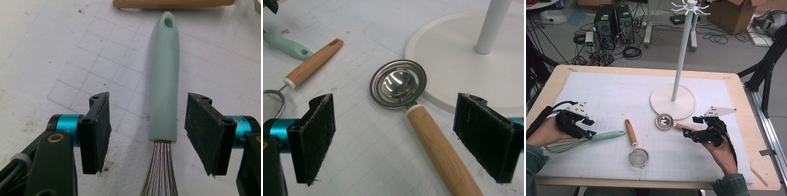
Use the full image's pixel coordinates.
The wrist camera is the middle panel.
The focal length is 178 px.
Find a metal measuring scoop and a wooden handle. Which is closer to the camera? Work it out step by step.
Metal measuring scoop: pixel (399, 83), depth ≈ 22.5 cm
Wooden handle: pixel (437, 147), depth ≈ 16.1 cm
Compare the depths: 16.1 < 22.5
Closer to the camera: wooden handle
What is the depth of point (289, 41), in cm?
31.5
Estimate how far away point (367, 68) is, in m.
0.270
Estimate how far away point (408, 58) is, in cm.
25.2
